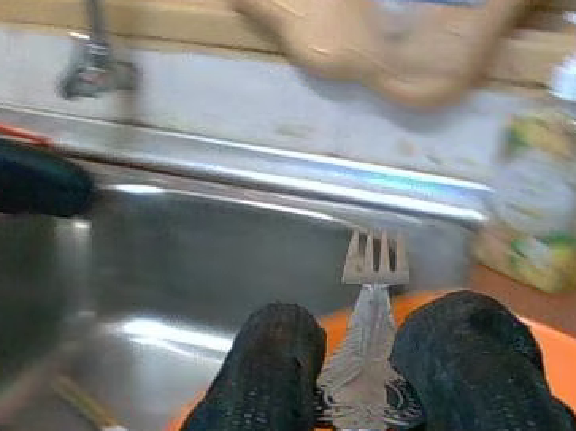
The surface at [526, 260] lies at roughly 17.0 inches from the camera.
The camera is separated from the surface at [533, 154] by 16.4 inches.
Measured from the camera, the surface at [502, 266] is 17.7 inches away.
The straight-line distance between the surface at [97, 357] and the surface at [502, 266] is 14.0 inches.
In this image, the depth of the surface at [99, 45] is roughly 23.4 inches.
The surface at [215, 216] is at a depth of 21.9 inches.
In this image, the depth of the surface at [237, 358] is roughly 3.2 inches.
The distance from the surface at [215, 216] to the surface at [526, 260] is 10.2 inches.
